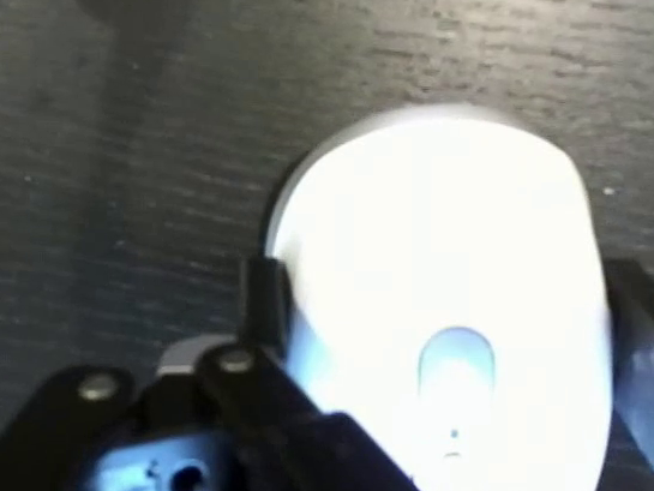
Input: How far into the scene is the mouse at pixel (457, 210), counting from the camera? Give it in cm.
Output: 15.3 cm
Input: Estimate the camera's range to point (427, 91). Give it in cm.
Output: 17.8 cm
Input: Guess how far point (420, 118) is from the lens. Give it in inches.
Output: 6.3 in
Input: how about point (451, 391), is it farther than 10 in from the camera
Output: no
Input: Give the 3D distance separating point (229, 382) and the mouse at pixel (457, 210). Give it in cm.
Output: 5.5 cm
